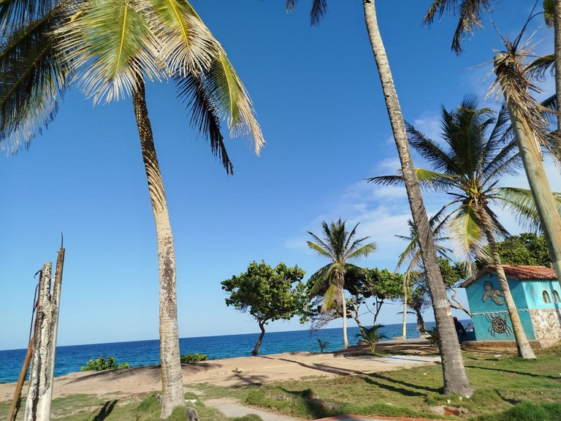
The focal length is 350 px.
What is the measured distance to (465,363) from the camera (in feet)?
46.1

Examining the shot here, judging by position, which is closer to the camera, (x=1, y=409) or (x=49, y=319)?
(x=49, y=319)

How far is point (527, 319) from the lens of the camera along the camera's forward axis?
17.6 m

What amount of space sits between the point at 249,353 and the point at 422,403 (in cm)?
6645

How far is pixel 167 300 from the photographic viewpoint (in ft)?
24.8

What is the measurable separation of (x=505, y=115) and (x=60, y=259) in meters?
15.4

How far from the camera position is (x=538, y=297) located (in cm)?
1830

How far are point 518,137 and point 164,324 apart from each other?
23.1 ft

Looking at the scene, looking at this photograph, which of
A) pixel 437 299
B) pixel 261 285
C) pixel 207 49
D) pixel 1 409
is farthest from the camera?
pixel 261 285

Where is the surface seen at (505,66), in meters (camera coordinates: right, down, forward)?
(2.94, -1.88, 4.59)

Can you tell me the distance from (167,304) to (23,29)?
22.0ft

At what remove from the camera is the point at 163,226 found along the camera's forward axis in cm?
812

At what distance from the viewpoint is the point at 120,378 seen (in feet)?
51.8

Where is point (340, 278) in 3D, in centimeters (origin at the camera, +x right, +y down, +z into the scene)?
(488, 554, 2886)

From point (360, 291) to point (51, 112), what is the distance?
96.3ft

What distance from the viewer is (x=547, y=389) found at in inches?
324

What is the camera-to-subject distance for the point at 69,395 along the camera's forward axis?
1225 centimetres

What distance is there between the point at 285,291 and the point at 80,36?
23.6 meters

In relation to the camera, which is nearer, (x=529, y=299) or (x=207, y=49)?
(x=207, y=49)

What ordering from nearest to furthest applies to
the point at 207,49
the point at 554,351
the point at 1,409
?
the point at 207,49, the point at 1,409, the point at 554,351

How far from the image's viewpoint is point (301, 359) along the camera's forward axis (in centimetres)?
2056

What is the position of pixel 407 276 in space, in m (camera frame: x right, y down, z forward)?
(5.48, 2.84, 15.12)

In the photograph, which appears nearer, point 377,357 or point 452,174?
point 452,174
